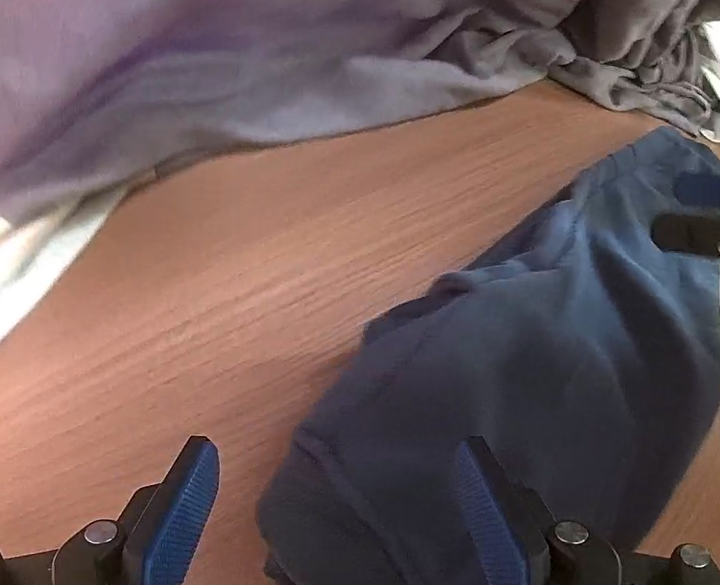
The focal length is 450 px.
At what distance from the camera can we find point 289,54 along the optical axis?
0.26 metres

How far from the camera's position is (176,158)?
25.7 cm

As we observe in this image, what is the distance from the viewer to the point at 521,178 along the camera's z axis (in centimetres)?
29.6

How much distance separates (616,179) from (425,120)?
0.471 ft

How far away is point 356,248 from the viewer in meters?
0.24

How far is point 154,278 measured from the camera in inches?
8.29

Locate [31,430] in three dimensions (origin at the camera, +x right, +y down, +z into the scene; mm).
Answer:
(-149, 60, 158)

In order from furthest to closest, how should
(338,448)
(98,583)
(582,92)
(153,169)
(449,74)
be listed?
(582,92)
(449,74)
(153,169)
(338,448)
(98,583)

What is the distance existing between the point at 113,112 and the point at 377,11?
0.19 m

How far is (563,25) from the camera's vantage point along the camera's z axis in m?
0.37

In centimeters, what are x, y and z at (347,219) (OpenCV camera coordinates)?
(-0.7, -4.1, 24.9)

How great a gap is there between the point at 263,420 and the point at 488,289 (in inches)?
4.27

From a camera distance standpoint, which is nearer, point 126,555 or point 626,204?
point 126,555

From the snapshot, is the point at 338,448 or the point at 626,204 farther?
the point at 626,204

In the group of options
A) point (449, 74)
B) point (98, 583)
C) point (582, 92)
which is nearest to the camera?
point (98, 583)

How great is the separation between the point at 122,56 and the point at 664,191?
37.5 cm

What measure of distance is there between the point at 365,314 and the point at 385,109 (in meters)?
0.17

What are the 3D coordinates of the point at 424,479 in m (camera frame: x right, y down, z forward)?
(0.023, 0.065, 0.147)

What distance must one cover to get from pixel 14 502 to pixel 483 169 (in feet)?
1.09

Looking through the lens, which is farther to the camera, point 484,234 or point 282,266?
point 484,234

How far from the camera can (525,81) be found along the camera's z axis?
14.84 inches

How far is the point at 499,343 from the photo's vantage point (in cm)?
17.2

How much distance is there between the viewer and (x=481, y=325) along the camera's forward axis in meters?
0.17
